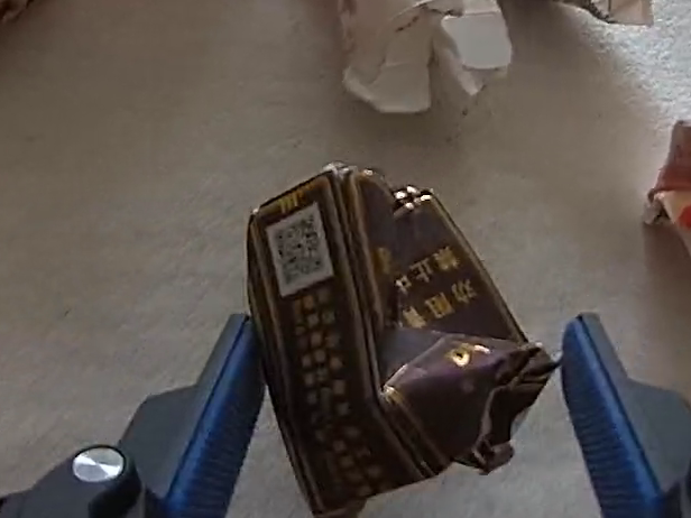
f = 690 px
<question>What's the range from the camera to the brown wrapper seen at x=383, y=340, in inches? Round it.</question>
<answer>4 inches</answer>
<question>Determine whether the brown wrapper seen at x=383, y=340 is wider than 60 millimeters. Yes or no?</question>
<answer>no</answer>
